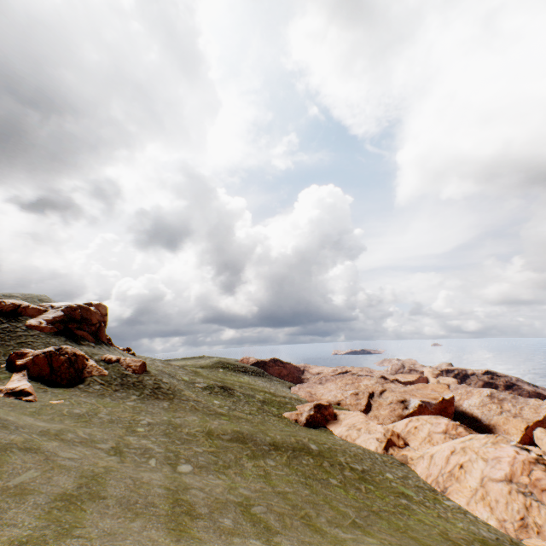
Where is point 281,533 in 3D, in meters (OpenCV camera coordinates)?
(0.31, 10.13, 10.61)

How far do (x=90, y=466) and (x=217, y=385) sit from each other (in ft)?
113

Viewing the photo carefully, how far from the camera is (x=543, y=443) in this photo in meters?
52.4

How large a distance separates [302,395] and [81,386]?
157 feet

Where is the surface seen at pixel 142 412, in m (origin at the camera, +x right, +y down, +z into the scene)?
(-11.93, 12.79, 25.03)

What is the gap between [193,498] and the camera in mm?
11320

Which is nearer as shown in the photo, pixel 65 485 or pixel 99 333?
pixel 65 485

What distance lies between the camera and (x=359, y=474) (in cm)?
2358

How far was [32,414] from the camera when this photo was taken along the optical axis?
60.9 ft

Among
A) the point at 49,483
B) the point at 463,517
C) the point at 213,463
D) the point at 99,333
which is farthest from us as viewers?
the point at 99,333

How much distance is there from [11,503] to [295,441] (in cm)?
2452

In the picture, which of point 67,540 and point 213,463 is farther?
point 213,463

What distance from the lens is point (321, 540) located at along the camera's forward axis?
10953 mm

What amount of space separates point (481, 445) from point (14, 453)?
3435 cm

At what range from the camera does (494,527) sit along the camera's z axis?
2000 cm

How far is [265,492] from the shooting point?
15555 mm

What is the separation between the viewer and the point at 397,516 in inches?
688

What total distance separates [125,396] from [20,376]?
8.81 meters

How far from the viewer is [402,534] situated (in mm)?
14695

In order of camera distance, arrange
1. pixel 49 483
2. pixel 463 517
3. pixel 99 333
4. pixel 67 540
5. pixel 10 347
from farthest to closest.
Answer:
pixel 99 333 → pixel 10 347 → pixel 463 517 → pixel 49 483 → pixel 67 540

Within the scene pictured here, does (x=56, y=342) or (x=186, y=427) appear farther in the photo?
(x=56, y=342)

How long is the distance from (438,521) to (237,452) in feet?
47.6

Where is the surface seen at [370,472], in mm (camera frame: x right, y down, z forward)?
(8873, 18094, 24797)
